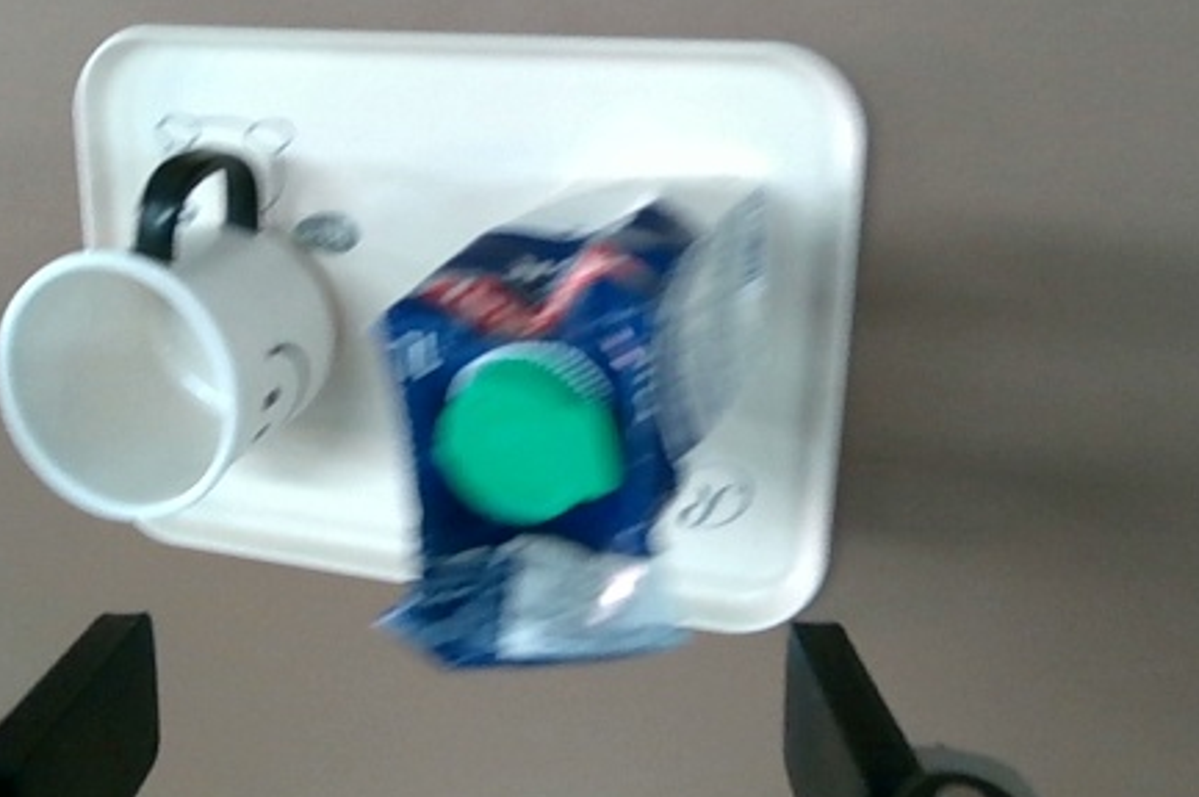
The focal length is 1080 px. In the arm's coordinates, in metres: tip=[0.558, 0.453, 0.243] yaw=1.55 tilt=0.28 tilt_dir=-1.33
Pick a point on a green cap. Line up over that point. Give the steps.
Green cap: pixel (524, 441)
Going straight down, the gripper lands at: (558, 523)
Offset right in the picture ≈ -0.006 m
Offset up in the picture ≈ 0.017 m
Picture right, in the arm's axes = (cos(yaw), sin(yaw)) = (cos(1.55), sin(1.55)) = (0.021, 1.000)
Picture up, in the arm's axes = (-sin(yaw), cos(yaw)) = (-1.000, 0.021)
Move = offset right × picture right + offset up × picture up = -0.006 × (0.021, 1.000) + 0.017 × (-1.000, 0.021) = (-0.017, -0.006) m
New position = tip + move = (0.558, 0.453) + (-0.017, -0.006) = (0.541, 0.447) m
Distance to move = √((-0.017)² + (-0.006)²) = 0.018 m
Lined up before the move (within 0.02 m)? 0.018 < 0.02, so yes
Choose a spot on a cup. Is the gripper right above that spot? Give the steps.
Cup: pixel (148, 366)
Going straight down, the gripper lands at: (558, 523)
Offset right in the picture ≈ -0.214 m
Offset up in the picture ≈ -0.031 m (measured in the arm's xy plane; from this camera angle, the point appears above the landing spot)
Picture right, in the arm's axes = (cos(yaw), sin(yaw)) = (cos(1.55), sin(1.55)) = (0.021, 1.000)
Picture up, in the arm's axes = (-sin(yaw), cos(yaw)) = (-1.000, 0.021)
Move = offset right × picture right + offset up × picture up = -0.214 × (0.021, 1.000) + (-0.031) × (-1.000, 0.021) = (0.027, -0.215) m
New position = tip + move = (0.558, 0.453) + (0.027, -0.215) = (0.585, 0.238) m
Distance to move = √(0.027² + (-0.215)²) = 0.217 m
Lined up (within 0.02 m)? 0.217 ≥ 0.02, so no
